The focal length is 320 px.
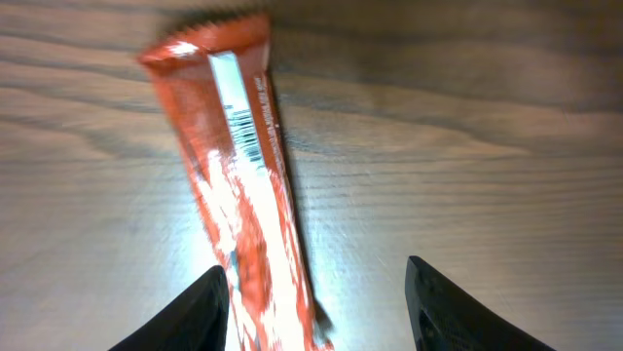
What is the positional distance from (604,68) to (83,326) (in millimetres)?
290

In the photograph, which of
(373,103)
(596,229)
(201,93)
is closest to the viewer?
(201,93)

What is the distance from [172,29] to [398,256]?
15.1 cm

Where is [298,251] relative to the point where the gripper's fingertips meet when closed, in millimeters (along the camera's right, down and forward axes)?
(-5, 1, 54)

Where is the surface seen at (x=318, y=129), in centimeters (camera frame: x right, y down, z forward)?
(0.5, -2.1, 14.5)

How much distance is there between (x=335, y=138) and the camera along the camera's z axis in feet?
0.480

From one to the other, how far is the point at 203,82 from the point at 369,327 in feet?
0.506

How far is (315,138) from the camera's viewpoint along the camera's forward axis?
0.146 m

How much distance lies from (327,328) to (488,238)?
10.0cm

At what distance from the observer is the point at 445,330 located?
0.069 metres

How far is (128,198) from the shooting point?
0.150 meters

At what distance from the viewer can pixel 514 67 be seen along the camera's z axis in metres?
0.141

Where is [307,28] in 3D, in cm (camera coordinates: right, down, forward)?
(-0.1, -6.1, 13.2)

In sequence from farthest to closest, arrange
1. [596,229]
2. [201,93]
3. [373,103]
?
[596,229]
[373,103]
[201,93]

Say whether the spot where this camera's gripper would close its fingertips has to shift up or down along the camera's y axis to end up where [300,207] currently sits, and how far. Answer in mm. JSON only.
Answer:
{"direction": "up", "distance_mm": 19}

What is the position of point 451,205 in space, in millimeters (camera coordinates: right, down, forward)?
(72, 16, 159)

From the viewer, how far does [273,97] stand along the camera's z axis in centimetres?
14.0

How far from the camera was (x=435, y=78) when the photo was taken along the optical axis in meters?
0.141

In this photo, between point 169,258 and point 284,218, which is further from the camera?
point 169,258

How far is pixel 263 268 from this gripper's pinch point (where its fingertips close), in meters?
0.054

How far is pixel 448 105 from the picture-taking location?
0.474 ft

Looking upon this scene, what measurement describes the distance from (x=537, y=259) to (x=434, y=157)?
87 millimetres

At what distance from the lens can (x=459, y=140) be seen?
149 mm

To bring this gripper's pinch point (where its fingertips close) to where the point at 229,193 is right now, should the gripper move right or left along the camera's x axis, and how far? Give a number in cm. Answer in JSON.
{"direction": "left", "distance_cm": 3.3}

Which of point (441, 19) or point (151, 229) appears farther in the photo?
point (151, 229)

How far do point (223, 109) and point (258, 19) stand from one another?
0.041 m
